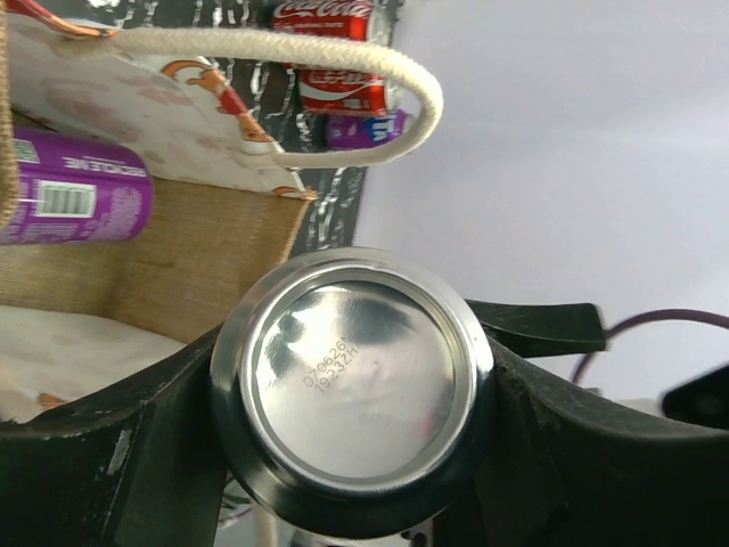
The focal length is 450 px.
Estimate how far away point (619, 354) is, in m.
0.676
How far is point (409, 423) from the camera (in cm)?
10.1
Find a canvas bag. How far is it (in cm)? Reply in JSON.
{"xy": [171, 282], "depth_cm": 32.0}
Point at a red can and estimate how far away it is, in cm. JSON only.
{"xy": [330, 91], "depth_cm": 51.4}
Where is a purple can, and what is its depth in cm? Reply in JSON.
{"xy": [84, 190], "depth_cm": 24.5}
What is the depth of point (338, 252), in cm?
11.0
